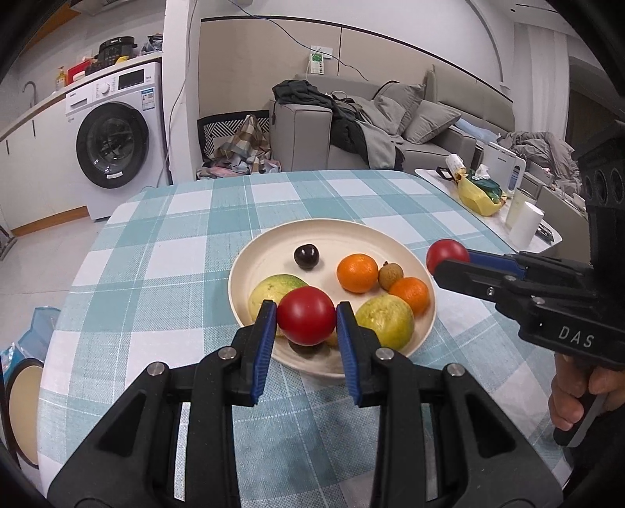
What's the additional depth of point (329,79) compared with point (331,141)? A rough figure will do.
14 inches
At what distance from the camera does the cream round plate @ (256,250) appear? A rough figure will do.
10 inches
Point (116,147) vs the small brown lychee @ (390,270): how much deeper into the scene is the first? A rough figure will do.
32 inches
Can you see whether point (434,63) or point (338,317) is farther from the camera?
point (434,63)
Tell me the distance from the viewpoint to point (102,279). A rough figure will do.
9 inches
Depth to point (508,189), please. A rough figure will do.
28 inches
